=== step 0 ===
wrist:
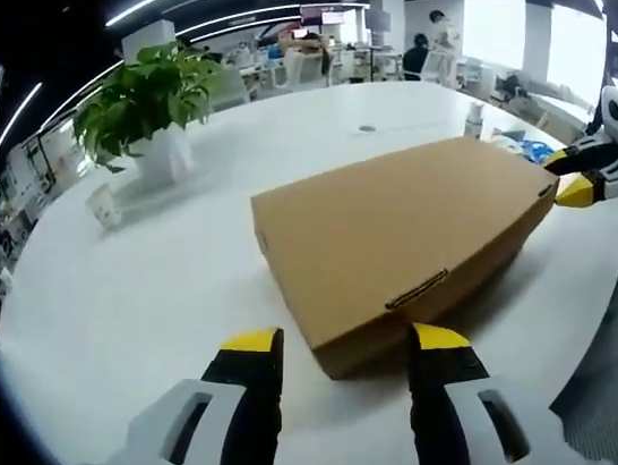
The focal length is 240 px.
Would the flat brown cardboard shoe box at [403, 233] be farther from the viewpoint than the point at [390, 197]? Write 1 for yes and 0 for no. 0
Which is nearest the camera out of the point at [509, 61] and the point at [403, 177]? the point at [403, 177]
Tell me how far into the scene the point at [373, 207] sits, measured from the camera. ~16.3 cm
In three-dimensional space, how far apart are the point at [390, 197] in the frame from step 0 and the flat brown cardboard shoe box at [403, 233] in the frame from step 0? ~3.9 cm
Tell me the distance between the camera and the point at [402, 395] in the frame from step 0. ~15.3 cm
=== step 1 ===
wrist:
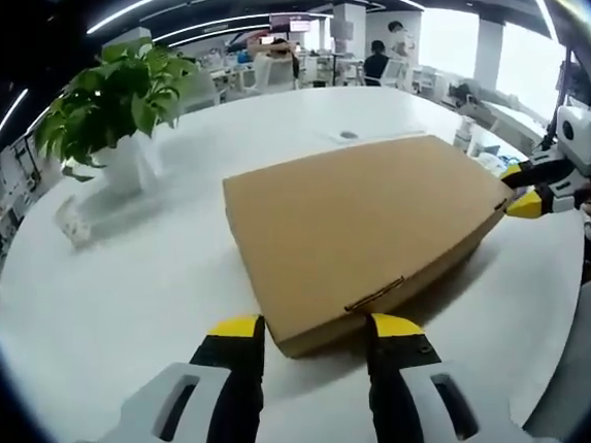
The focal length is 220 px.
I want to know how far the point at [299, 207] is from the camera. ~15.9 cm
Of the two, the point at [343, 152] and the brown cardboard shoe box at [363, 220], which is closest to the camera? the brown cardboard shoe box at [363, 220]
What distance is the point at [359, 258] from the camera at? ~12.5 cm
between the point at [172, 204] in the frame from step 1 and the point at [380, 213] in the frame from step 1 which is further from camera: the point at [172, 204] in the frame from step 1
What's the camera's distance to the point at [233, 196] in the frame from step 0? ~39.1 cm
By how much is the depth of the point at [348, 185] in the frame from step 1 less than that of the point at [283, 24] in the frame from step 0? 421.5 cm
